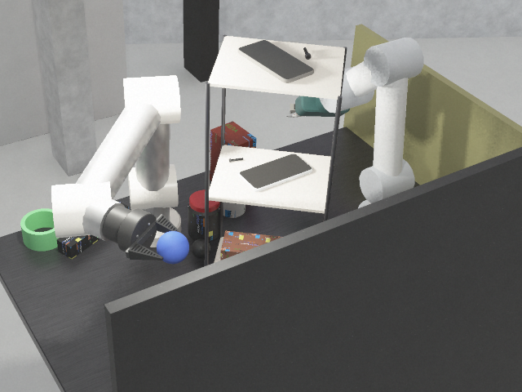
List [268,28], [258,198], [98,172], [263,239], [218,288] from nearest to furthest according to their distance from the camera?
[218,288] → [98,172] → [258,198] → [263,239] → [268,28]

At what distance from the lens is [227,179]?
1.694m

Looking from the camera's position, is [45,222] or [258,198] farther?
[45,222]

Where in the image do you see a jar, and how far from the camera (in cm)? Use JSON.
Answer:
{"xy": [198, 216], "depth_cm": 188.7}

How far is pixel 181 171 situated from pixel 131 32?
3.965 feet

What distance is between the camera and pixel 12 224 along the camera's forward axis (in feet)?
10.582

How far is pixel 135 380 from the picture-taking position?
1188 millimetres

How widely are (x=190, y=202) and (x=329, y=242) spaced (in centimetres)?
68.4

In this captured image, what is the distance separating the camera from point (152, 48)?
443.6 cm

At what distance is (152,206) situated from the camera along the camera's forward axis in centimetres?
186.1

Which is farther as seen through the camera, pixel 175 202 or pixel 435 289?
pixel 175 202

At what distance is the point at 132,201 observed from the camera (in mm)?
1837

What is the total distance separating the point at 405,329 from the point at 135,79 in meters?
0.703

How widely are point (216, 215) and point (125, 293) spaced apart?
10.78 inches

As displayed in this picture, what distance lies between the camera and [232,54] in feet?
5.180

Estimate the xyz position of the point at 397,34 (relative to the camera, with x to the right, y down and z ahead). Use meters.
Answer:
(0.759, -0.894, 4.643)

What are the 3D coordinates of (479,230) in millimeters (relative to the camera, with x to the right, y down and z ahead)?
(389, 62, 1485)

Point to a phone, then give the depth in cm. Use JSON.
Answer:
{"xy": [275, 172], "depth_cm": 170.5}

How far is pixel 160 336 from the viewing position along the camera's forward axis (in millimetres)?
1164
